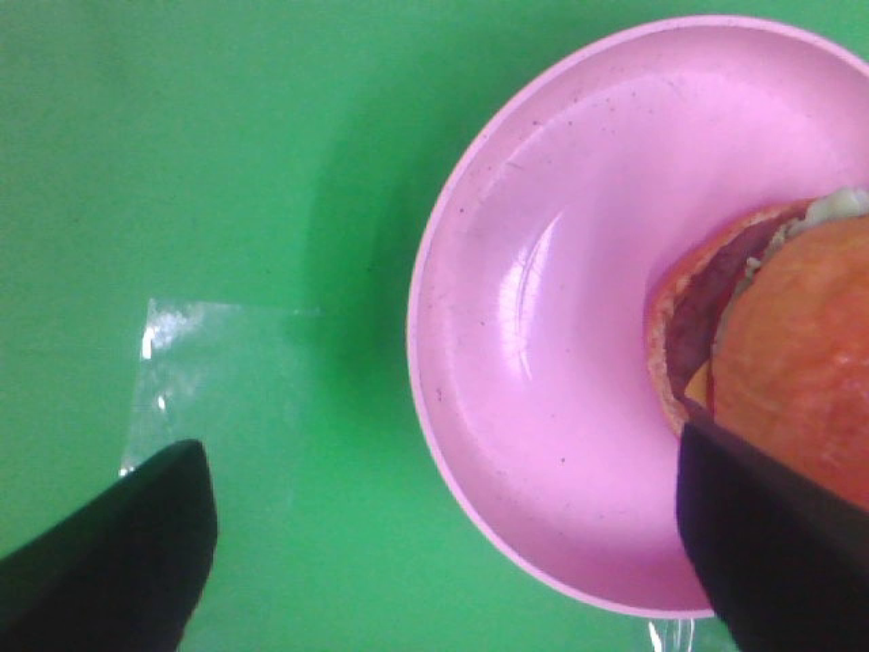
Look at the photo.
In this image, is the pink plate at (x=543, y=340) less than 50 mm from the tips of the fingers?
No
